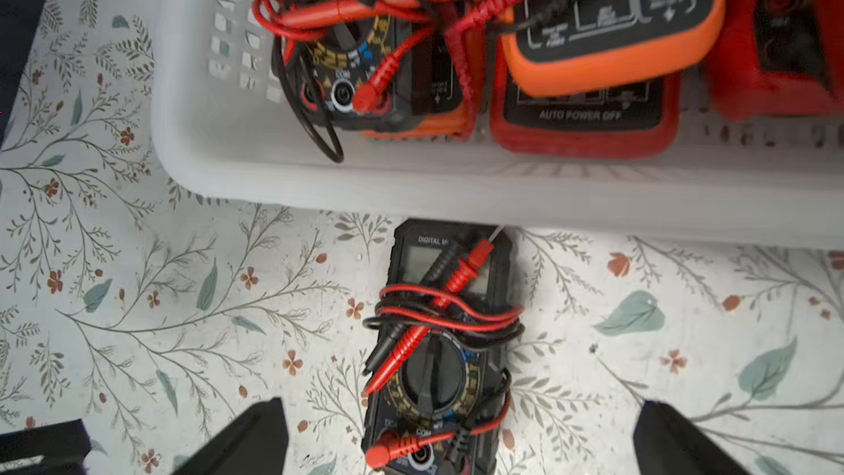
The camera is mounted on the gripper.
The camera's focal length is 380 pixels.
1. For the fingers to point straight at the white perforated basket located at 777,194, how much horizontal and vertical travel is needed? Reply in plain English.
Approximately 0.083 m to the right and 0.045 m up.
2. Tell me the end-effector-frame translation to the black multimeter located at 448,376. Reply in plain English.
Measured from the fingertips in gripper coordinates, the black multimeter located at 448,376 lies 0.009 m to the left, 0.066 m down and 0.072 m forward.
